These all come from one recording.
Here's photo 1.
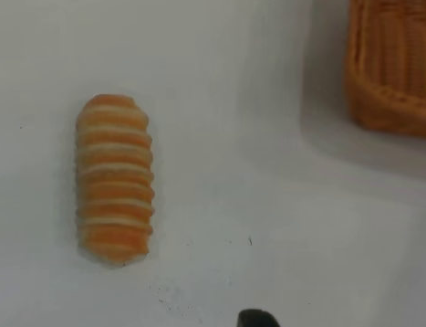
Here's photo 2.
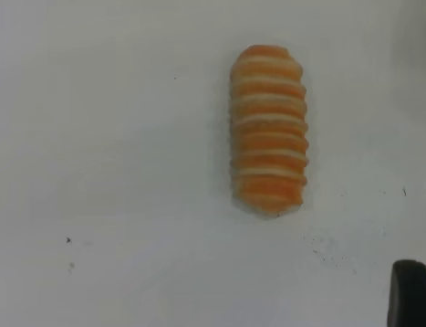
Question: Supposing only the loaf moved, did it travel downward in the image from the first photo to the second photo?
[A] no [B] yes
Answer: [A]

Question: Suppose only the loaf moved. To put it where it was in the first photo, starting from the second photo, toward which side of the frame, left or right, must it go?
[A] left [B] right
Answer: [A]

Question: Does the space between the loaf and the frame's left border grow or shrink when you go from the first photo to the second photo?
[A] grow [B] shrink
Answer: [A]

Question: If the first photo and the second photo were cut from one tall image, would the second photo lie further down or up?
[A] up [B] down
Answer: [B]

